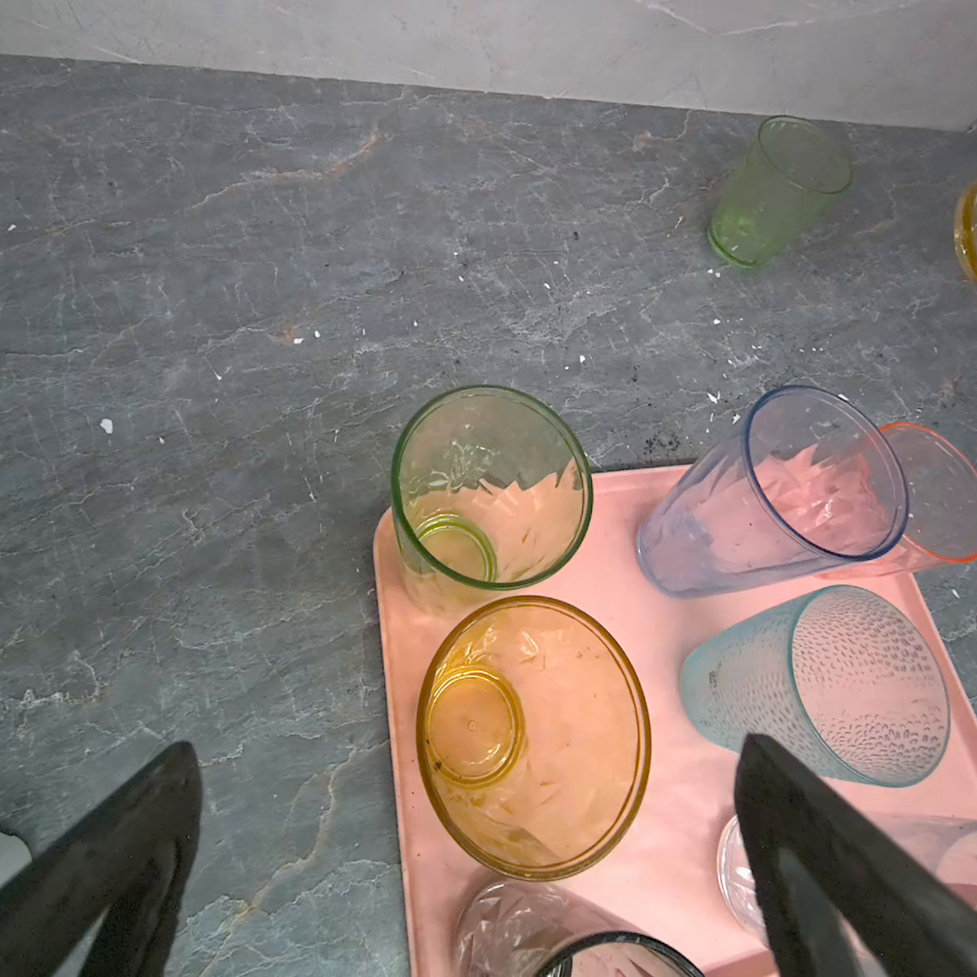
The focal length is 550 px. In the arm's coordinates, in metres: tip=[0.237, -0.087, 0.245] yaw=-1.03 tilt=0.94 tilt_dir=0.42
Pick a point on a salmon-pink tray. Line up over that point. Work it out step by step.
Salmon-pink tray: at (681, 812)
Where the gripper would land: (421, 767)
Gap right in the picture ≈ 0.165 m
Gap up in the picture ≈ -0.027 m
Picture right, in the arm's axes = (cos(yaw), sin(yaw)) = (cos(-1.03), sin(-1.03)) = (0.515, -0.857)
Picture up, in the arm's axes = (-sin(yaw), cos(yaw)) = (0.857, 0.515)
Move = gap right · picture right + gap up · picture up = 0.165 · (0.515, -0.857) + (-0.027) · (0.857, 0.515) = (0.062, -0.155) m
Target = tip + move = (0.237, -0.087) + (0.062, -0.155) = (0.299, -0.242) m
Distance to move = √(0.062² + (-0.155)²) = 0.167 m
Lined up before moving (within 0.02 m)? 0.167 ≥ 0.02, so no
